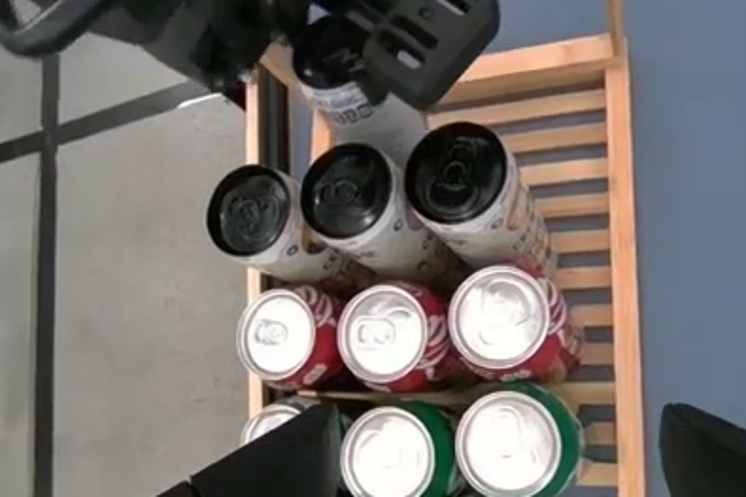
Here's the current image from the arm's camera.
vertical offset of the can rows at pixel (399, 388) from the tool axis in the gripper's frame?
Down 3.7 in
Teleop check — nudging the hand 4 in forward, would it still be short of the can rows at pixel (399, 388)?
Yes
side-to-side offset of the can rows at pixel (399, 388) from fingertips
Left 1.4 in
